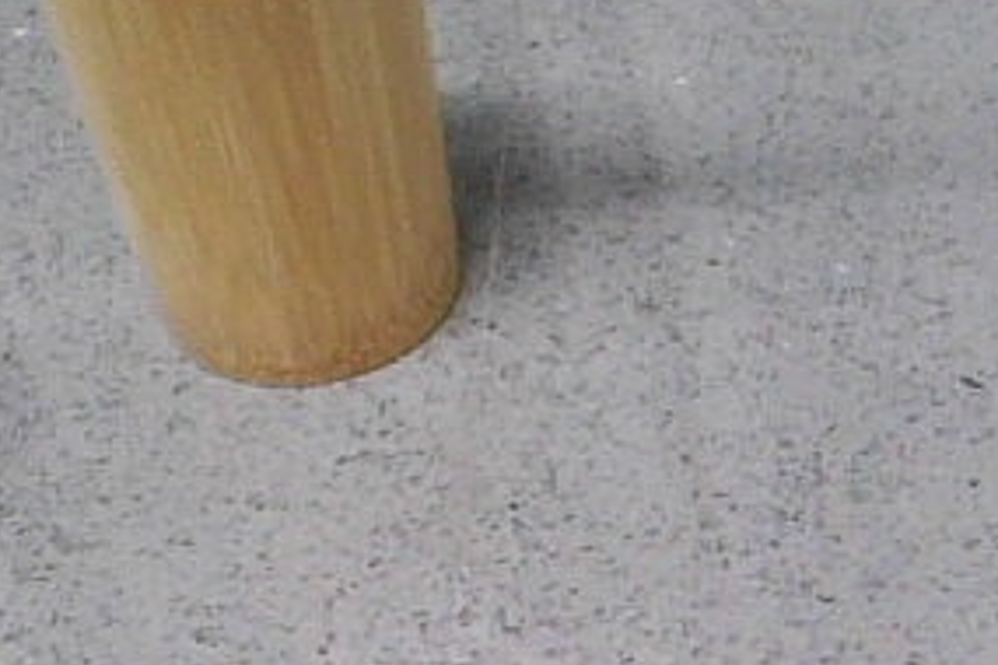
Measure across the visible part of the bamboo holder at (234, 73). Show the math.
Real span ≈ 7.8 cm
Edge pixels: (79, 96), (429, 45)
Apparent span = √((429 - 79)² + (96 - 45)²) = 354 px
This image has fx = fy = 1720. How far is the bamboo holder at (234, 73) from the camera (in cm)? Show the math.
Depth = focal length · real span / apparent span = 1720 · 7.8 / 354 = 37.9 cm
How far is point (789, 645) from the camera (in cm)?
37.7
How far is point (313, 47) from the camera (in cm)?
36.3
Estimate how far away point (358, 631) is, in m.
0.384
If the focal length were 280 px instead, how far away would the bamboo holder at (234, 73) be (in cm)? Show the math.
Depth = focal length · real span / apparent span = 280 · 7.8 / 354 = 6.2 cm
